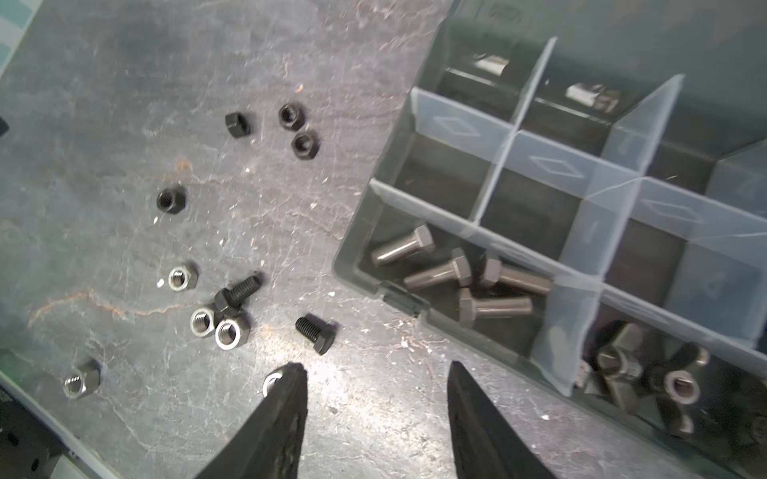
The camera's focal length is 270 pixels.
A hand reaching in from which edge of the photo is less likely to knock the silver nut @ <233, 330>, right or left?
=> right
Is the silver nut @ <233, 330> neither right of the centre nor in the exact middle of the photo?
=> yes
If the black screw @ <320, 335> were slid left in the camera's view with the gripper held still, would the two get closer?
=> no
